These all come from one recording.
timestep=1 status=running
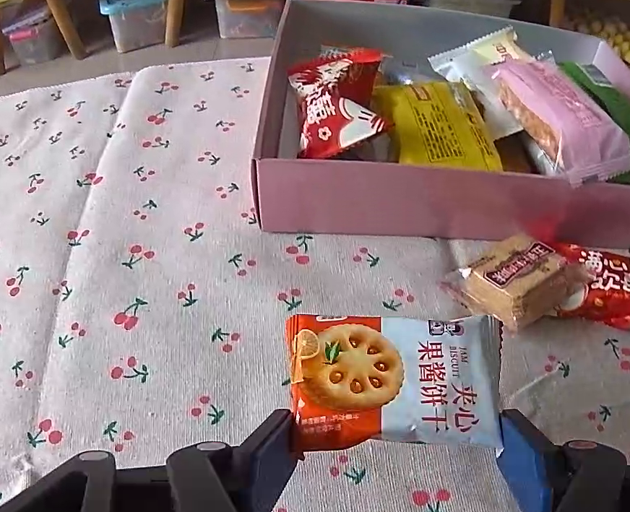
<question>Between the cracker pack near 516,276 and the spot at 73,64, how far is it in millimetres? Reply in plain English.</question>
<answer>Around 1147 millimeters, point to point.</answer>
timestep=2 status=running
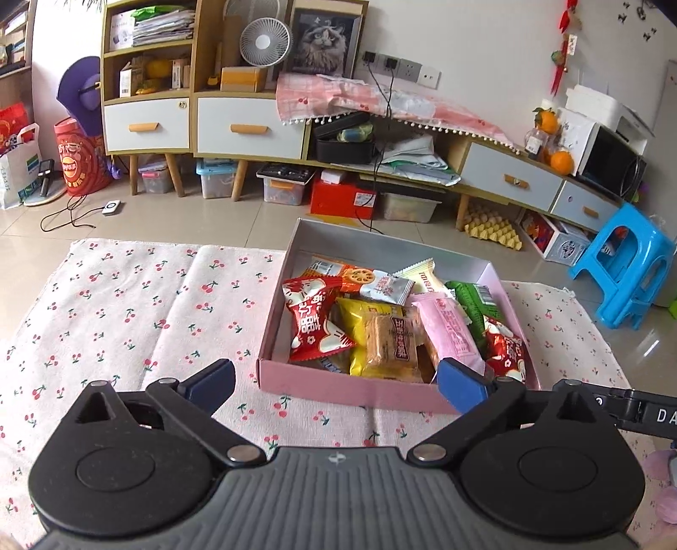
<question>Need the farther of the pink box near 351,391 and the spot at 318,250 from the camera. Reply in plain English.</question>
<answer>The spot at 318,250 lies farther out.</answer>
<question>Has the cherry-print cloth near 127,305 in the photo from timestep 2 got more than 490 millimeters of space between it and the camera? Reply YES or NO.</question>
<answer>NO</answer>
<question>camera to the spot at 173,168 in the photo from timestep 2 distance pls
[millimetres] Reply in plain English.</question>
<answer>Somewhere near 973 millimeters.</answer>
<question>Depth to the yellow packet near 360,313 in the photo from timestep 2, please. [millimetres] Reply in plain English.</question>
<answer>Around 260 millimeters.</answer>
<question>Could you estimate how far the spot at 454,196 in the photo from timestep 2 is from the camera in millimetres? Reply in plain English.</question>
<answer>Looks like 1185 millimeters.</answer>
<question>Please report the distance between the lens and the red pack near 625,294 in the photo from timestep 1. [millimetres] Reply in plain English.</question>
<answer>The depth is 213 millimeters.</answer>
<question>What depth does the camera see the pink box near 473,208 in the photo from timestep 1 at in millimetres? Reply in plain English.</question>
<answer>It's 248 millimeters away.</answer>
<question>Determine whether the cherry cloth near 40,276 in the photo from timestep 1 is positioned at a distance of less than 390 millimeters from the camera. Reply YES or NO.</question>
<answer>YES</answer>
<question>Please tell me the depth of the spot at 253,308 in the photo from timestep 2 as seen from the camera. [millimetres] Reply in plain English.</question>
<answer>The depth is 302 millimeters.</answer>
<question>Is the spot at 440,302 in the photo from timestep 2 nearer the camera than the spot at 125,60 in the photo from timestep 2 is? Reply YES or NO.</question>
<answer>YES</answer>
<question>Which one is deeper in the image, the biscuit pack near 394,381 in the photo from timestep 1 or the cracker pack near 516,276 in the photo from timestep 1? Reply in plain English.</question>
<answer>Probably the cracker pack.</answer>
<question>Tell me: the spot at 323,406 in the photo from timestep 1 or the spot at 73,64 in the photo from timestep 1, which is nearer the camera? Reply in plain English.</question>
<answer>The nearer one is the spot at 323,406 in the photo from timestep 1.</answer>
